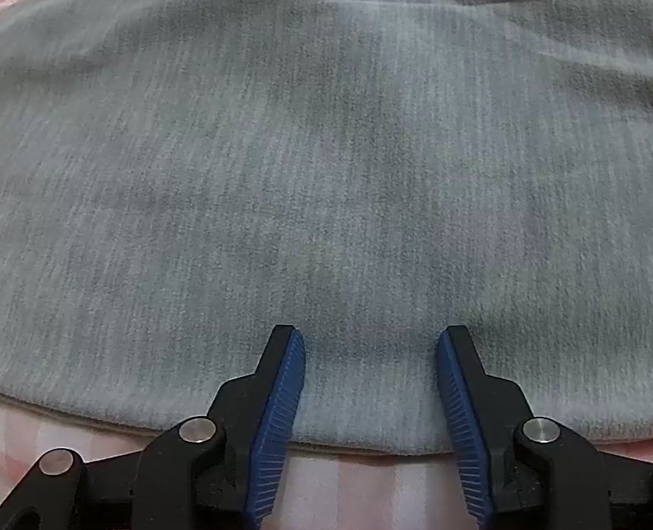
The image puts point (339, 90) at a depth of 134 millimeters.
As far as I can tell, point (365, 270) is 120 millimeters from the camera.
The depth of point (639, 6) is 112 millimeters.
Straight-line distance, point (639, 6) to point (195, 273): 158 millimeters.
